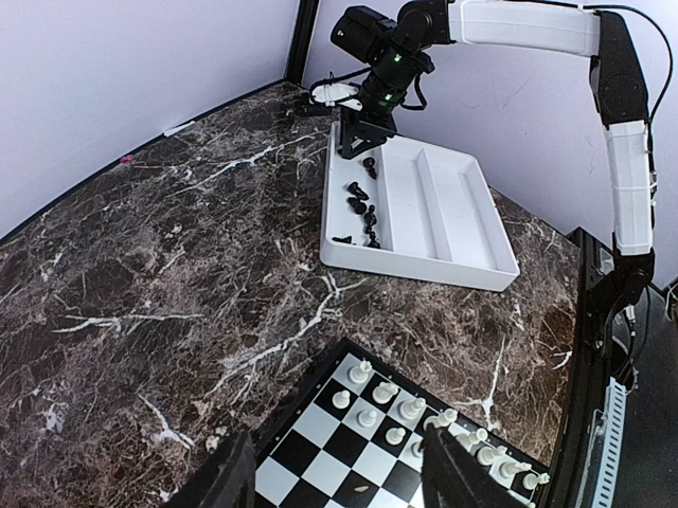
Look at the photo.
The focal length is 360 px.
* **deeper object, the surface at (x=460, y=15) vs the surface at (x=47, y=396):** surface at (x=460, y=15)
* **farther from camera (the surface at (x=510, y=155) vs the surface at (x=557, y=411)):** surface at (x=510, y=155)
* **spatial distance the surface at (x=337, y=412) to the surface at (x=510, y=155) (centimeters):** 59.7
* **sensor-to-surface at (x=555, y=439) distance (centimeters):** 34.0
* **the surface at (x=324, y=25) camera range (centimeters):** 68.5
